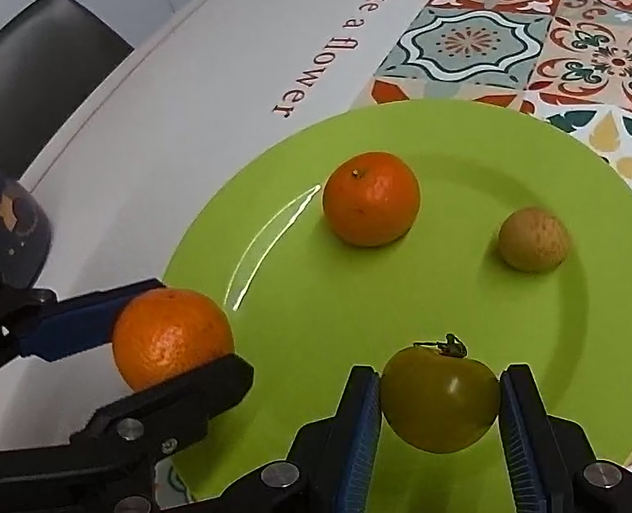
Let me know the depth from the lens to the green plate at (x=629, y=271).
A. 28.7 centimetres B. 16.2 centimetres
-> B
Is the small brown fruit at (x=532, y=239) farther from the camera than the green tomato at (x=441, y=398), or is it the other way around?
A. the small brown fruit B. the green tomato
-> A
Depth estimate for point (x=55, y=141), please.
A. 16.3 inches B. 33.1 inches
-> A
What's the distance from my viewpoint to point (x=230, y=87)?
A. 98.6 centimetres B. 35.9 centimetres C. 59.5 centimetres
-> B
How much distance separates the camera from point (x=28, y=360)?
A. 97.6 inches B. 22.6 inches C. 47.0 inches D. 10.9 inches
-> D
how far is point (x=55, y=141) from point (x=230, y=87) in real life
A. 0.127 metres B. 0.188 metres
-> B
